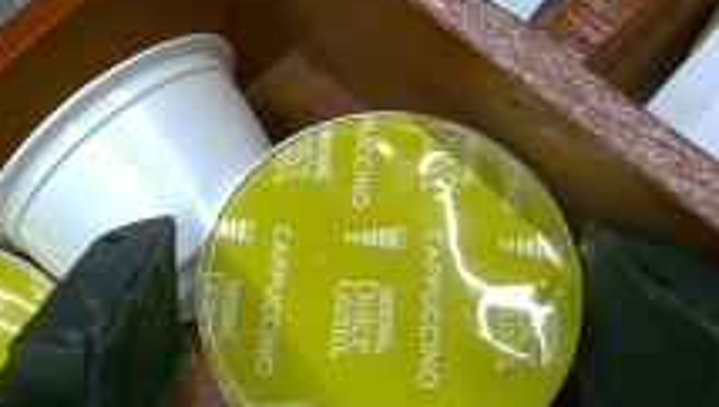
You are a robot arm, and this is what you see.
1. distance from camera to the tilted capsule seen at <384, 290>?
approximately 100 mm
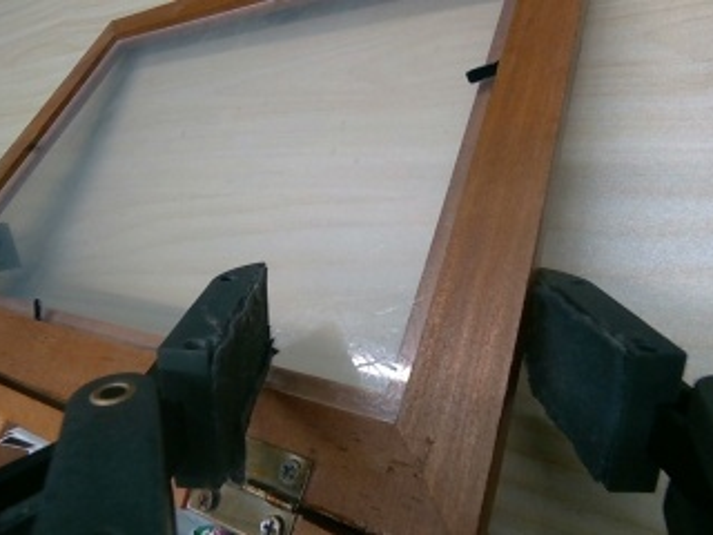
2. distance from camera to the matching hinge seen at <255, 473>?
approximately 91 mm
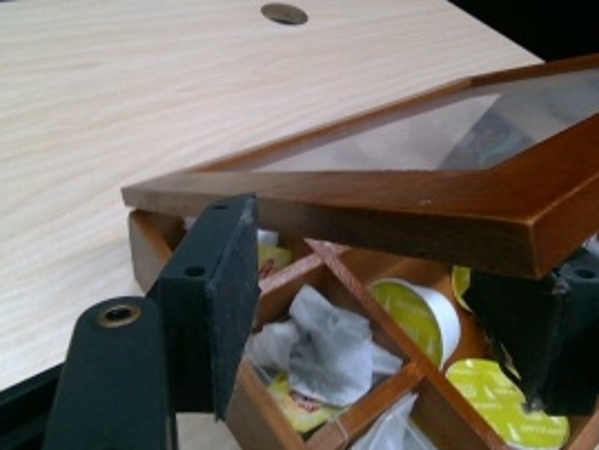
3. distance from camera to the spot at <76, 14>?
approximately 422 mm
